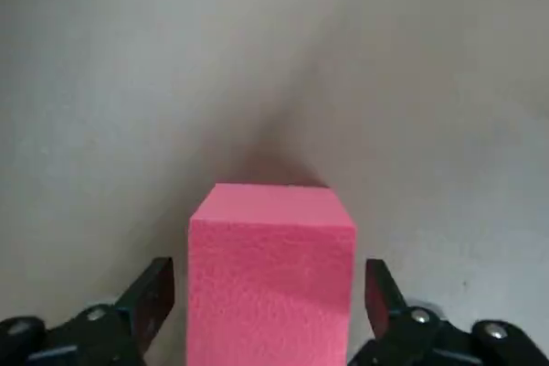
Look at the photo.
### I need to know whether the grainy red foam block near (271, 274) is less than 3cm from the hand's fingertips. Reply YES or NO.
NO.

